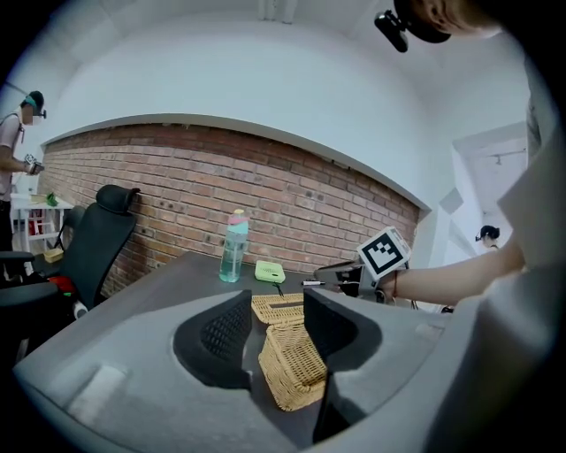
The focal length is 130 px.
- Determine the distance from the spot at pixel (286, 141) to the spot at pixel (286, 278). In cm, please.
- 69.7 centimeters
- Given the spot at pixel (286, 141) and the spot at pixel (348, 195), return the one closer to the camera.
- the spot at pixel (286, 141)
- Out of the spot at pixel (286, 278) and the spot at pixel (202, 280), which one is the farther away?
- the spot at pixel (286, 278)
